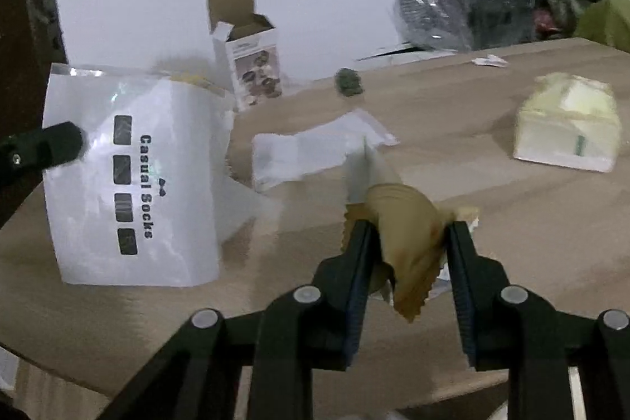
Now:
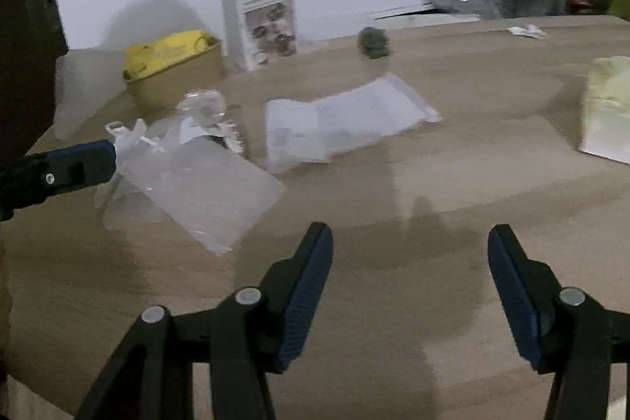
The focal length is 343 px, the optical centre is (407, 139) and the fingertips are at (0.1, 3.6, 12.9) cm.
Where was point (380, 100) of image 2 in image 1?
[348, 130]
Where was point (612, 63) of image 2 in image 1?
[548, 80]
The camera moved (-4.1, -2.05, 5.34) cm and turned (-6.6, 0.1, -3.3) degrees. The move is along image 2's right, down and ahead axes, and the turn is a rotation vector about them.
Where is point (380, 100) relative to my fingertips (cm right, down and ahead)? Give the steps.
Match in image 1: (348, 130)
Lens distortion: small
Corrected for the turn = (348, 130) rotated by (6.6, -0.1, 3.3) degrees = (349, 87)
Shift in x = 349 − 380 = -31 px
Pixels from centre = 349 − 407 = -58 px
Depth = (focal length × move right − pixels from centre × move ahead) / shift = (343 × (-4.1) − (-58) × 5.34) / (-31) = (-1406.3 − (-309.72)) / (-31) = -1096.58 / (-31) = 35.4 cm
Right of the camera = (x − centre x) × depth / focal length = (380 − 407) × 35.4 / 343 = -2.8 cm
Down from the camera = (y − centre y) × depth / focal length = (100 − 139) × 35.4 / 343 = -4.0 cm
Offset = (right, down, depth) − fingertips = (-2.8, -4.0, 35.4) − (0.1, 3.6, 12.9) = (-2.9, -7.6, 22.5) cm
Would the fingertips close on that exact spot? no
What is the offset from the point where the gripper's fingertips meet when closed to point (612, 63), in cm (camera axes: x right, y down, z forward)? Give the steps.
Match in image 1: (548, 80)
Lens distortion: too large to triangulate
Estimated depth ≈ 27.5 cm
Right of the camera ≈ 19.3 cm
Down from the camera ≈ -7.1 cm
Offset = (right, down, depth) − fingertips = (19.3, -7.1, 27.5) − (0.1, 3.6, 12.9) = (19.2, -10.7, 14.6) cm
Would the fingertips close on that exact spot? no
